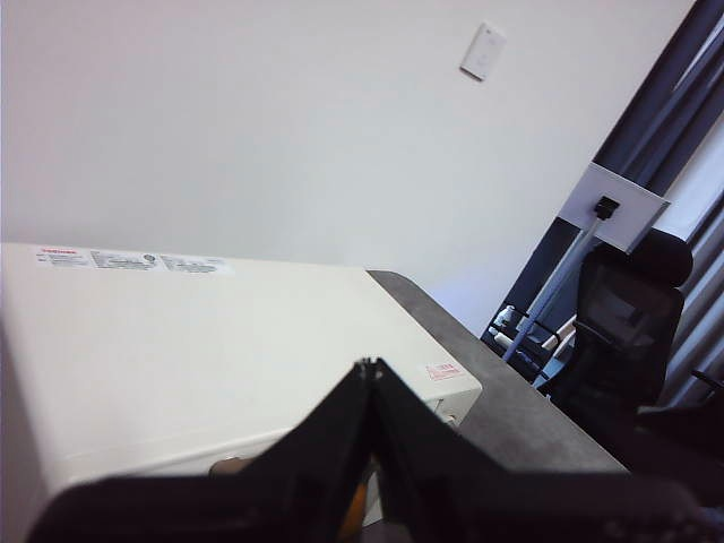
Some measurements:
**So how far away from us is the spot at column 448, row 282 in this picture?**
I'd say 138.5 centimeters.

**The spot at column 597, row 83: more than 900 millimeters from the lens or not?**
Yes.

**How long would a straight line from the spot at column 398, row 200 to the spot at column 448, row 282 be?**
About 39.6 centimeters.

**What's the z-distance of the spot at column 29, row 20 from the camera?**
Depth: 53.4 centimeters.

